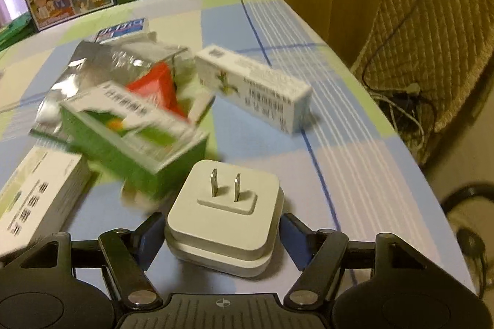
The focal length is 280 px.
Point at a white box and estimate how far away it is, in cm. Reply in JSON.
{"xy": [273, 96], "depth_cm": 21.9}
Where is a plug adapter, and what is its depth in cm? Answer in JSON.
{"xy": [222, 222], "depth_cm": 12.5}
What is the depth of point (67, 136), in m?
0.218
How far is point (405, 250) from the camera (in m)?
0.070
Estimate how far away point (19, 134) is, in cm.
28.5
